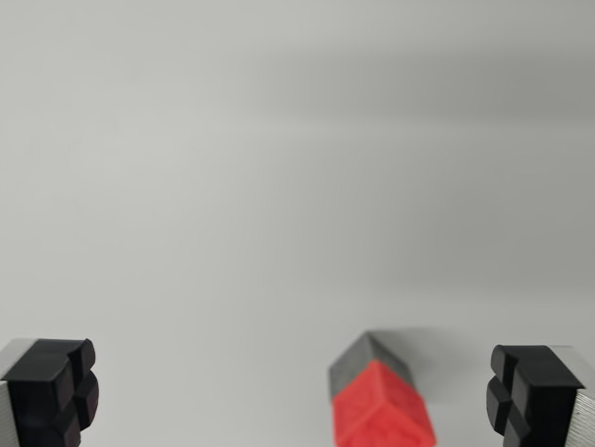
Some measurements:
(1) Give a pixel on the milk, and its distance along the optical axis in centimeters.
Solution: Not found
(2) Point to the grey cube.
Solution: <359, 359>
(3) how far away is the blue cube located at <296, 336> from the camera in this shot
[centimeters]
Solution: Not in view
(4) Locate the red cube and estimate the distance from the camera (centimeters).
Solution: <384, 418>, 35.6 centimetres
